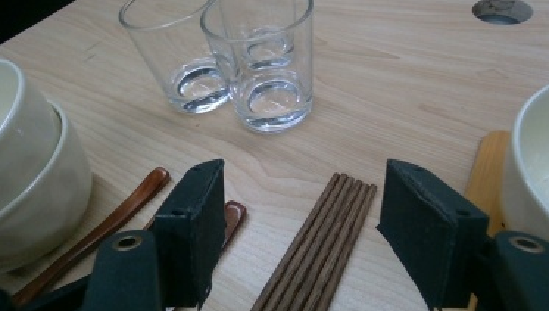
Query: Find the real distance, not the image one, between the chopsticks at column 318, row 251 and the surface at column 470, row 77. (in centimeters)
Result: Roughly 19 cm.
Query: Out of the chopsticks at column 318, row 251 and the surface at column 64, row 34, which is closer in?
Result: The chopsticks at column 318, row 251 is closer.
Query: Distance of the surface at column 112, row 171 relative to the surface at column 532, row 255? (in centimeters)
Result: About 26 cm.
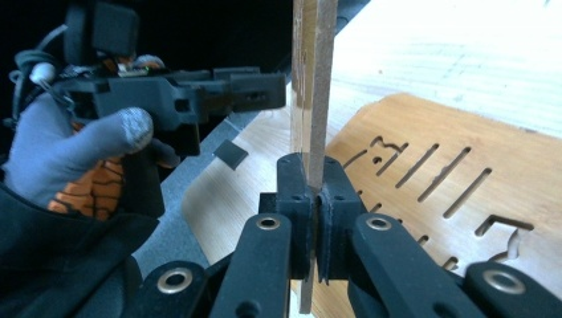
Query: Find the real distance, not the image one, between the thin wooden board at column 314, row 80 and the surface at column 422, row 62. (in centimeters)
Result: Roughly 19 cm.
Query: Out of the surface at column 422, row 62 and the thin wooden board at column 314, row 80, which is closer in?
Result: The thin wooden board at column 314, row 80 is closer.
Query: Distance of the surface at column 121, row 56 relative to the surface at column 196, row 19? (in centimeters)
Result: About 113 cm.
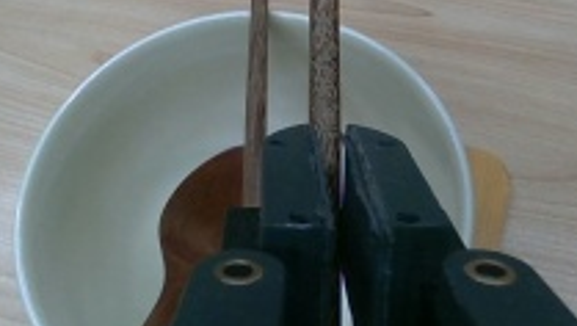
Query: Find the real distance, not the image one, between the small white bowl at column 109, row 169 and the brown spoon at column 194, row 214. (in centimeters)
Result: Roughly 3 cm.
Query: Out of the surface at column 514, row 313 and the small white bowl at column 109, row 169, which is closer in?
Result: The surface at column 514, row 313 is closer.
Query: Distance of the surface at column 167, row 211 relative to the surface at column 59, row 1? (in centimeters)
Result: About 16 cm.
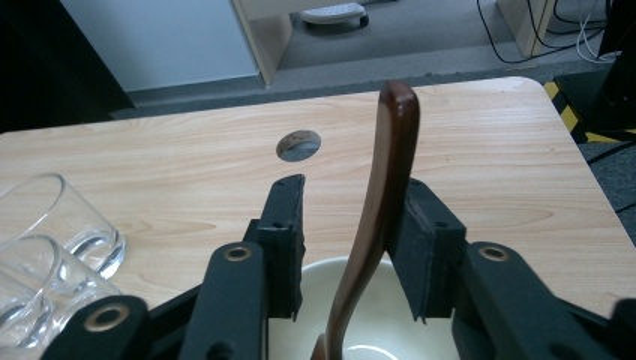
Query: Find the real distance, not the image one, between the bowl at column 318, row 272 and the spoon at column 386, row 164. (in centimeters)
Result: Roughly 12 cm.
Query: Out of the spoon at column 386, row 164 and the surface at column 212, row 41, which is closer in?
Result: The spoon at column 386, row 164 is closer.
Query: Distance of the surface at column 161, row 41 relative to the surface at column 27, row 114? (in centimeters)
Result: About 64 cm.
